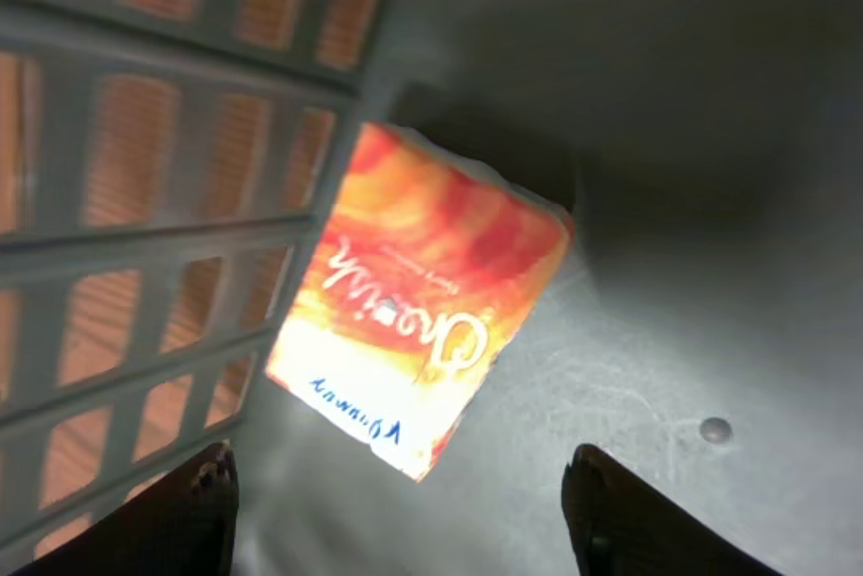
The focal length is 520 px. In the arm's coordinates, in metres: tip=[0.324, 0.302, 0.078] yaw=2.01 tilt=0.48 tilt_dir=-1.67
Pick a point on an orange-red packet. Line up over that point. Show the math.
Orange-red packet: pixel (440, 252)
Spot straight below the gripper: (453, 400)
Gap right in the image ≈ -0.006 m
Gap up in the image ≈ 0.035 m
Image right, in the arm's axes = (cos(yaw), sin(yaw)) = (cos(2.01), sin(2.01)) = (-0.425, 0.905)
Image up, in the arm's axes = (-sin(yaw), cos(yaw)) = (-0.905, -0.425)
Move = gap right × image right + gap up × image up = -0.006 × (-0.425, 0.905) + 0.035 × (-0.905, -0.425) = (-0.029, -0.020) m
New position = tip + move = (0.324, 0.302) + (-0.029, -0.020) = (0.295, 0.282) m
Distance to move = √((-0.029)² + (-0.020)²) = 0.035 m
Lined up before the move (within 0.02 m)? 0.035 ≥ 0.02, so no
